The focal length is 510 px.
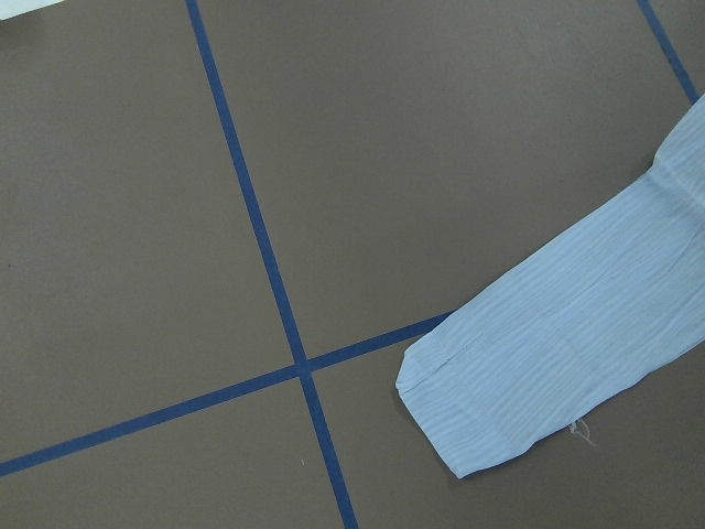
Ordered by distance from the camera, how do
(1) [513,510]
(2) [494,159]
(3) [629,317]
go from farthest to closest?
(2) [494,159] → (3) [629,317] → (1) [513,510]

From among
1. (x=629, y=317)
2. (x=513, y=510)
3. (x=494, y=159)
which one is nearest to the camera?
(x=513, y=510)

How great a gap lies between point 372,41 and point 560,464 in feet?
1.282

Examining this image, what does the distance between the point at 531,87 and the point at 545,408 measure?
276 millimetres

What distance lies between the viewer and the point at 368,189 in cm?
43.8

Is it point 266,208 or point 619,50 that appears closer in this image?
point 266,208

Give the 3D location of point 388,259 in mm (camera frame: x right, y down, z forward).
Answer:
(29, -7, 425)

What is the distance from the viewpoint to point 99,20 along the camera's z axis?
0.477 m

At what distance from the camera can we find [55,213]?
0.437 metres

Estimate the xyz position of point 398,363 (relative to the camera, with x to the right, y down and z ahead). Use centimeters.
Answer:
(3.6, 7.6, 40.7)

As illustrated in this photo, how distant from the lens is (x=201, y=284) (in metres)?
0.422

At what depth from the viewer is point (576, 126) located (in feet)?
1.469

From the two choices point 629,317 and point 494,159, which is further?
point 494,159

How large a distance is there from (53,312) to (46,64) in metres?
0.231

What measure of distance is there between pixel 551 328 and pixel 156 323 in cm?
31.7

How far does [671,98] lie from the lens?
45.3 cm

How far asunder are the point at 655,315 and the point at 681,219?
0.282 ft

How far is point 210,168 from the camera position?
0.444m

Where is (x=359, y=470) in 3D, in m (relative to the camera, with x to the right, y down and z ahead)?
(0.005, 0.154, 0.390)

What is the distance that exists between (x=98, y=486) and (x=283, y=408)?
152mm

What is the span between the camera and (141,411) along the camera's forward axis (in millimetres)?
401

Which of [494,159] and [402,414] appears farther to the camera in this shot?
[494,159]

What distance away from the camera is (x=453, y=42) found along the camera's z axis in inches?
18.39
